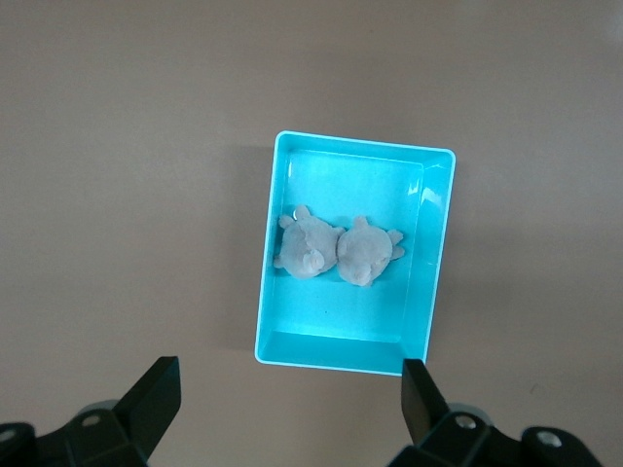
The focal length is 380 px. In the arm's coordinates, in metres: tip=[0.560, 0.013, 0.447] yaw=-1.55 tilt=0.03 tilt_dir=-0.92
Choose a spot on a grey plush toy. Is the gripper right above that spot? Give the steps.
Grey plush toy: at (366, 248)
Going straight down, the gripper lands at: (302, 263)
Gap right in the image ≈ 0.092 m
Gap up in the image ≈ 0.017 m
Image right, in the arm's axes = (cos(yaw), sin(yaw)) = (cos(-1.55), sin(-1.55)) = (0.021, -1.000)
Image up, in the arm's axes = (-sin(yaw), cos(yaw)) = (1.000, 0.021)
Move = gap right * image right + gap up * image up = 0.092 * (0.021, -1.000) + 0.017 * (1.000, 0.021) = (0.019, -0.092) m
Target = tip + move = (0.560, 0.013) + (0.019, -0.092) = (0.579, -0.079) m
Distance to move = sqrt(0.019^2 + (-0.092)^2) = 0.094 m
Lined up (within 0.02 m)? 0.094 >= 0.02, so no
